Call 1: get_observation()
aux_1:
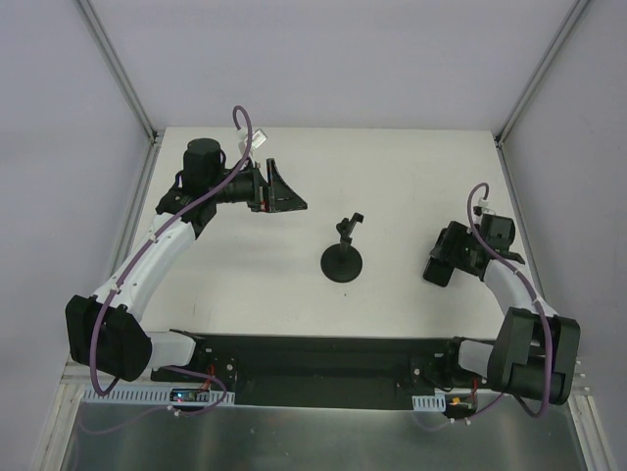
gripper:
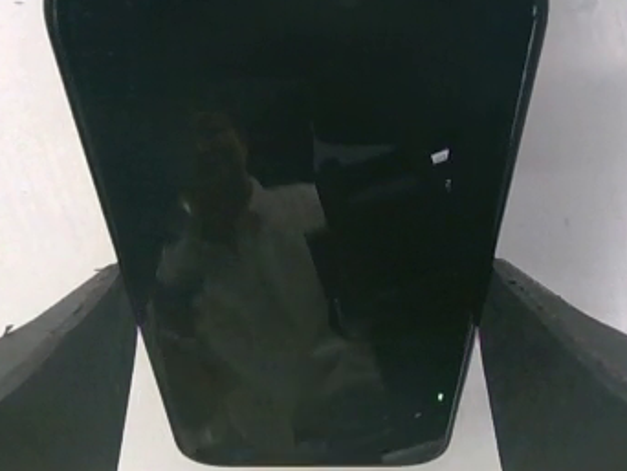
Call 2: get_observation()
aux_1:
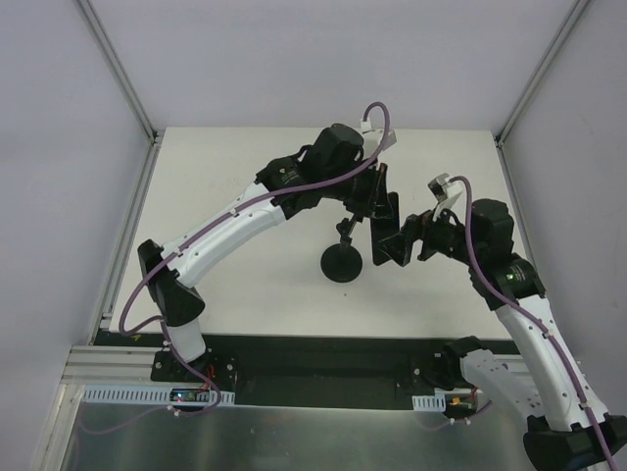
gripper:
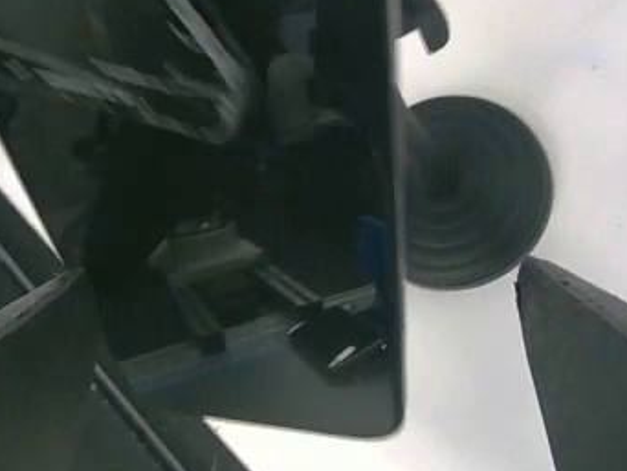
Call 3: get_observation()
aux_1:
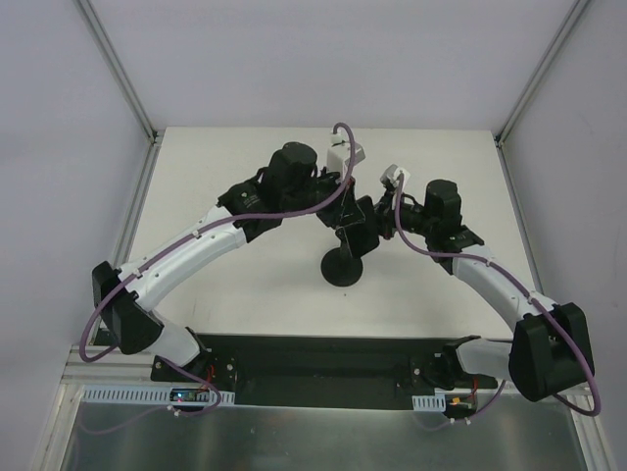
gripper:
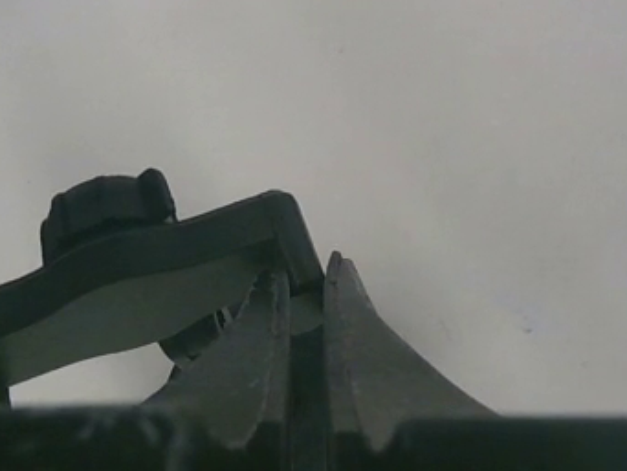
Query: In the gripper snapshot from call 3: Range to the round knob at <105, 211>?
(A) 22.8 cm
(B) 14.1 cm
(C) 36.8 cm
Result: B
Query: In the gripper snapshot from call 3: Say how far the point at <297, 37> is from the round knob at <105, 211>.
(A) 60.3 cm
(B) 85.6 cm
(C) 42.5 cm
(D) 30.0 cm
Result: D
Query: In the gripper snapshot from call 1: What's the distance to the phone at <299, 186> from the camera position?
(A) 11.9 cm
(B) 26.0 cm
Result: A
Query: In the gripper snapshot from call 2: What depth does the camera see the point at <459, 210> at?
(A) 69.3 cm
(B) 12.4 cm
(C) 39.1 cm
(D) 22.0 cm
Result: C
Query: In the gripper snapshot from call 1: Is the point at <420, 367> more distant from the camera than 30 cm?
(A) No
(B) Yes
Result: A
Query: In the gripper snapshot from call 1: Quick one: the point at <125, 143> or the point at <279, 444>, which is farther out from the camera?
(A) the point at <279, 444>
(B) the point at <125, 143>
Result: A
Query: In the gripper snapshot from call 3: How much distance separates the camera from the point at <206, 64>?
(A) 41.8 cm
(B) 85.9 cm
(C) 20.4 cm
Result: A
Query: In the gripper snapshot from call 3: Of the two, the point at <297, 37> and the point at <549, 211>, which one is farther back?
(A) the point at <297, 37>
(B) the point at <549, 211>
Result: A
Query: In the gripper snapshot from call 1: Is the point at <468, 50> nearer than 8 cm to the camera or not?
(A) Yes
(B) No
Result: B
